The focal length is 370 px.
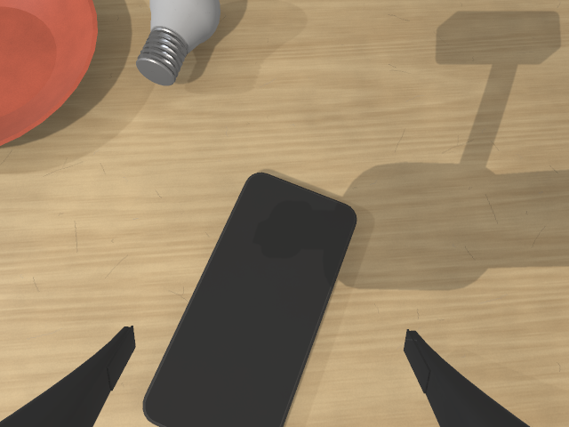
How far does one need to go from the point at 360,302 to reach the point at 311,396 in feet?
0.193

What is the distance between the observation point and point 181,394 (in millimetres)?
198

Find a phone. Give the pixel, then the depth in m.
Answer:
(253, 310), 0.211 m

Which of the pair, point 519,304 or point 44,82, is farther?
point 44,82

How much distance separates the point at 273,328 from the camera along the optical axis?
20.9 centimetres

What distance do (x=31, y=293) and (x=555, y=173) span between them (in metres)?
0.339

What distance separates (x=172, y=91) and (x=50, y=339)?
17.4 cm

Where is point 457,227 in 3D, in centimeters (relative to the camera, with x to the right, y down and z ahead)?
(11.0, 0.9, 23.8)

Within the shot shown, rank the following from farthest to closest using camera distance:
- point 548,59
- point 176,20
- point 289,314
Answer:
1. point 548,59
2. point 176,20
3. point 289,314

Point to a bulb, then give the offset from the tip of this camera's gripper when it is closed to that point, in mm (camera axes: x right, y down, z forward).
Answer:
(175, 36), offset (-64, -158, 99)

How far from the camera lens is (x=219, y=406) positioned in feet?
0.645

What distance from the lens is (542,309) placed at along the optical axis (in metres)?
0.224

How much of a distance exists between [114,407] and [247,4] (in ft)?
0.935

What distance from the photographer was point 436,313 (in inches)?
8.73

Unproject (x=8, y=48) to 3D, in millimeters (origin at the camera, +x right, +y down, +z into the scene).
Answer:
(-195, -117, 264)

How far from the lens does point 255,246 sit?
0.222 m

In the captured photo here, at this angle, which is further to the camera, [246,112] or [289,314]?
[246,112]

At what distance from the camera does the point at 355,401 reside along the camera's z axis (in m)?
0.206

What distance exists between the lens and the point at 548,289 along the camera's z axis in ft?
0.747
